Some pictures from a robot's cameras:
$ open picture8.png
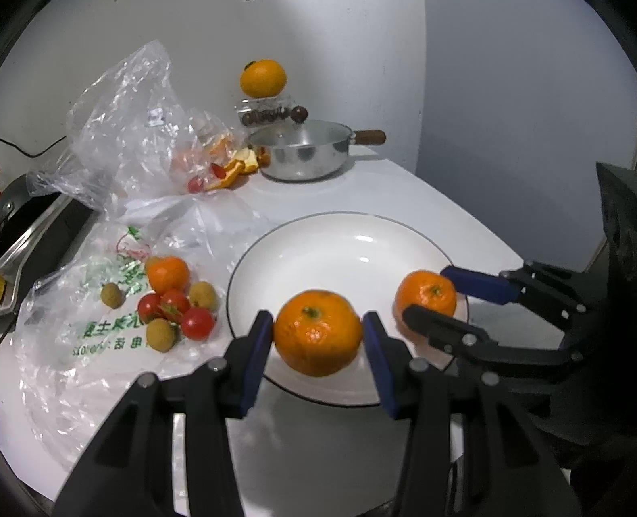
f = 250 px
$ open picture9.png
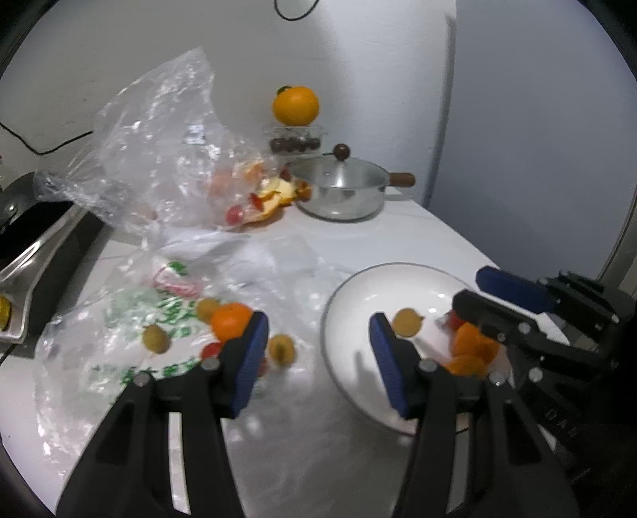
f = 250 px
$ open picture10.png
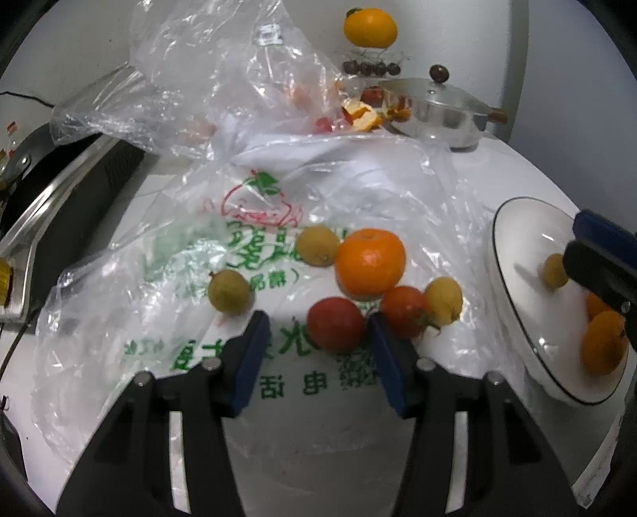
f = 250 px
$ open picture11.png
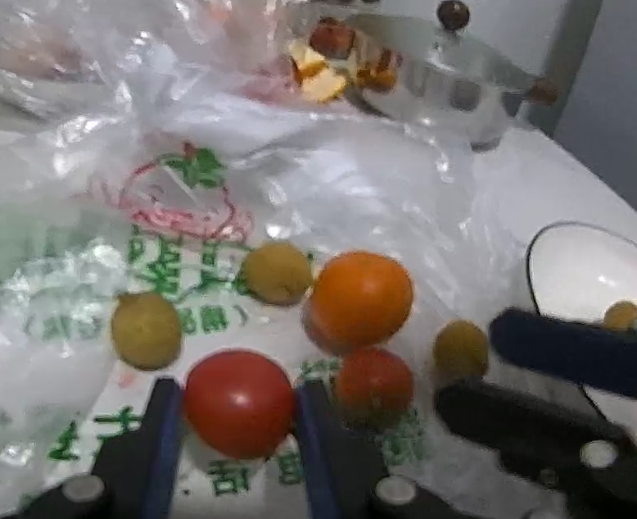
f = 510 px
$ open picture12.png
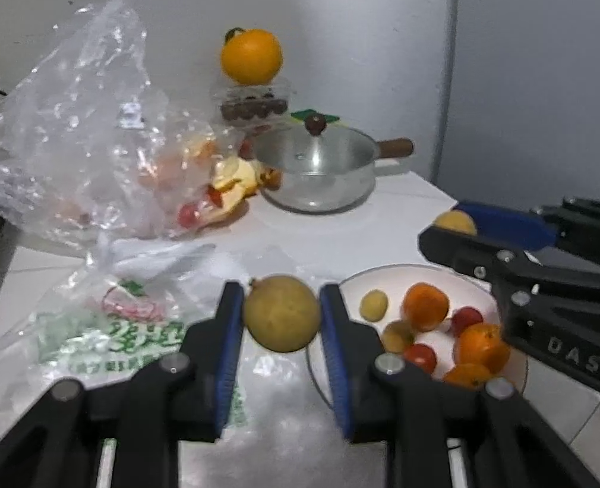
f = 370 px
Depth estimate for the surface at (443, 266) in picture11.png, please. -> 9.0 in.
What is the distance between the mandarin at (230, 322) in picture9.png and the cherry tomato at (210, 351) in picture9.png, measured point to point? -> 1.1 in.
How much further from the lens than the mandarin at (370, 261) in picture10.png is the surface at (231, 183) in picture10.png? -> 1.5 in.
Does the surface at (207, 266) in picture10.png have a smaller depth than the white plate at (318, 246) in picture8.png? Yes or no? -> Yes.
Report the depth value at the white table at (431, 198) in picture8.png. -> 12.6 in.
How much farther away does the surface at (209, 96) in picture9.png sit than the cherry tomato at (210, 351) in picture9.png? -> 3.7 in.
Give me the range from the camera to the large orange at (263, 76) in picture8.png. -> 14.7 in.
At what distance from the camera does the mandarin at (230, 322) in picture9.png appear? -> 7.0 in.
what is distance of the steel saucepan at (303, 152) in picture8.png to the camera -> 12.5 in.
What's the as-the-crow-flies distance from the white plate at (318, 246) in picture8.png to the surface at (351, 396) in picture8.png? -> 5.5 in.
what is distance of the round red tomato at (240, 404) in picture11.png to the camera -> 4.2 in.
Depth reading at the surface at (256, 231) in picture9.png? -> 13.4 in.
